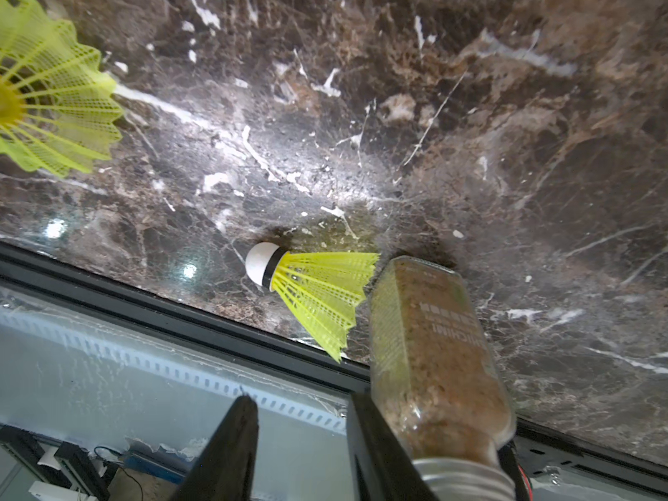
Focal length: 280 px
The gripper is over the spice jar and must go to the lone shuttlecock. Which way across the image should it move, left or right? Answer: left
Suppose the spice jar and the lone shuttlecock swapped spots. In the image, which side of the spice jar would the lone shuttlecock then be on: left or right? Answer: right
